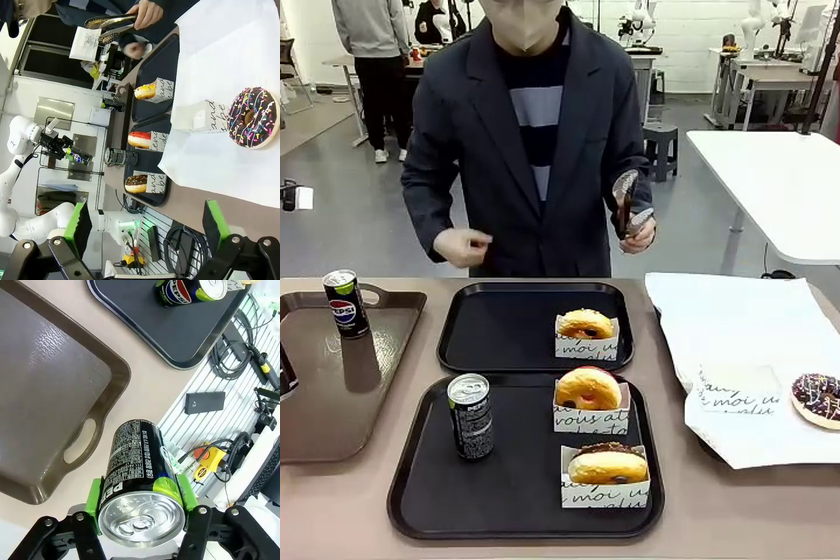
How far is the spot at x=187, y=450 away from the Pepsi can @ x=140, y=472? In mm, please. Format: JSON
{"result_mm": 589}
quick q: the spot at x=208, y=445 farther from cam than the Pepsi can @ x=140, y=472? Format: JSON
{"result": true}
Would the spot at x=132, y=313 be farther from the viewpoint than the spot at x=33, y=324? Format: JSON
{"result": true}
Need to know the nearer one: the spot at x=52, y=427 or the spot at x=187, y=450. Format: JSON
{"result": "spot at x=52, y=427"}
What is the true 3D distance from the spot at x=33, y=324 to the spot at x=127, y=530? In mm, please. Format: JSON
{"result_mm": 280}
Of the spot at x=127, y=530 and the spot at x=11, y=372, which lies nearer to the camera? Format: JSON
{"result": "spot at x=127, y=530"}
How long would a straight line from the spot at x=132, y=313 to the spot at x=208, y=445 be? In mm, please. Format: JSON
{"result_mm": 495}
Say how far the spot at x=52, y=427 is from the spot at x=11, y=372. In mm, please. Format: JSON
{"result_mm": 108}
